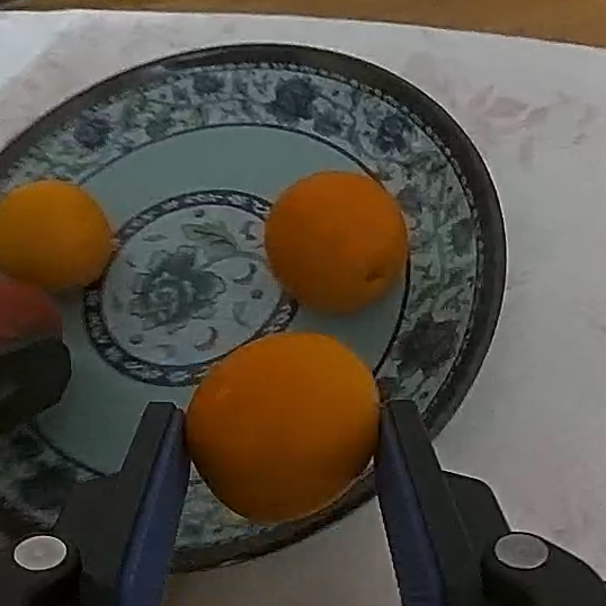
**For the orange located at x=285, y=425 to end up at the blue patterned plate located at x=443, y=162, does it shift right or left?**
Right

**Is the orange located at x=285, y=425 narrower than 2 in or not? Yes or no?**
Yes

**Does the blue patterned plate located at x=443, y=162 need to move down or up in the image so that it reaches the orange located at x=285, y=425?**
Down

